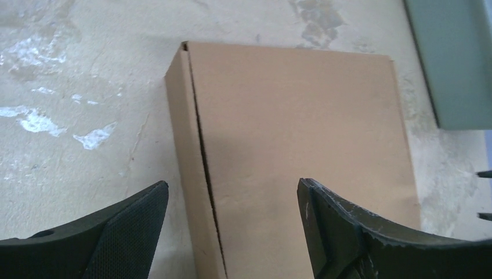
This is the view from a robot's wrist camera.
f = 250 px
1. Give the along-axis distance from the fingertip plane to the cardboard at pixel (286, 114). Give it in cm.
Approximately 7.5 centimetres
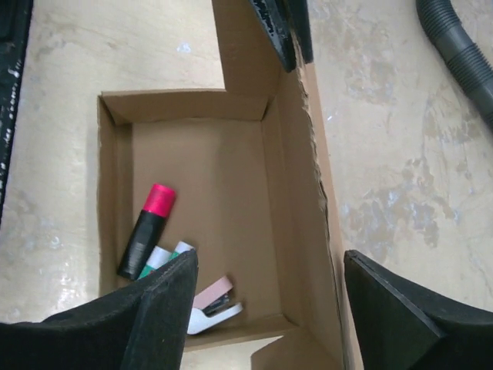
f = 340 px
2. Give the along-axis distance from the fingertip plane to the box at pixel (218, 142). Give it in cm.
Approximately 24.6 centimetres
